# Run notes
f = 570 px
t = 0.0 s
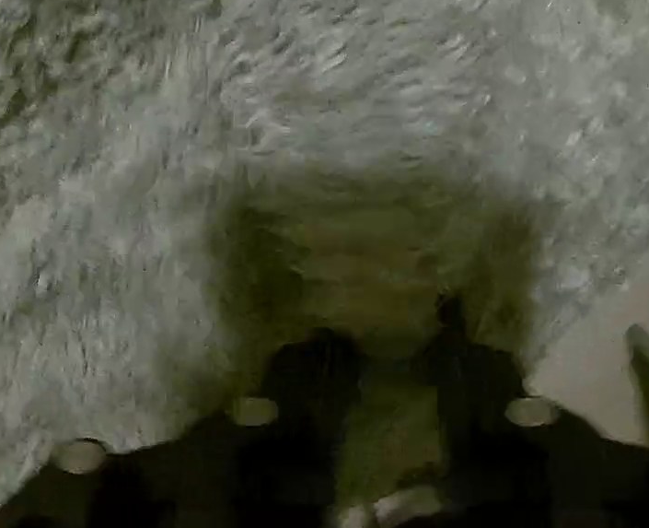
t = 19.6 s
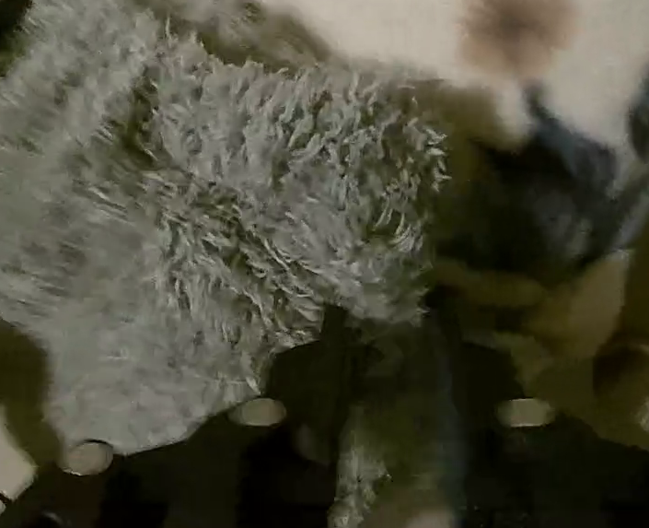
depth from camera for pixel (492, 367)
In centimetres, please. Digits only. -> 9.3
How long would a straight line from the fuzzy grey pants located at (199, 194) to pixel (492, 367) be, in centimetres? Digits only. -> 8.6
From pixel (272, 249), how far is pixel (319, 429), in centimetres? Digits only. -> 6.0
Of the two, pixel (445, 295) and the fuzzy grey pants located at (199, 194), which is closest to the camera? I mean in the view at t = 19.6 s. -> pixel (445, 295)
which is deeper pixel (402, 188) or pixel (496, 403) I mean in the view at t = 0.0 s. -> pixel (402, 188)
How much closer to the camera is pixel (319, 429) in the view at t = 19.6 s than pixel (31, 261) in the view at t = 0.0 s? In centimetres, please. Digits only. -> 8.6
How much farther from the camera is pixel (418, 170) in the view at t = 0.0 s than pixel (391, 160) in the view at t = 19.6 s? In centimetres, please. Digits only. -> 2.8
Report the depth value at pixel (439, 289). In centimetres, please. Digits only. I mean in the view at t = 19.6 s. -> 12.5
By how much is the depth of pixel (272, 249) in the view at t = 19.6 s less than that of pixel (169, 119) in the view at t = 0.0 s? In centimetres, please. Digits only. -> 2.0
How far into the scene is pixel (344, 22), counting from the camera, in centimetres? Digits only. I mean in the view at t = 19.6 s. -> 13.8
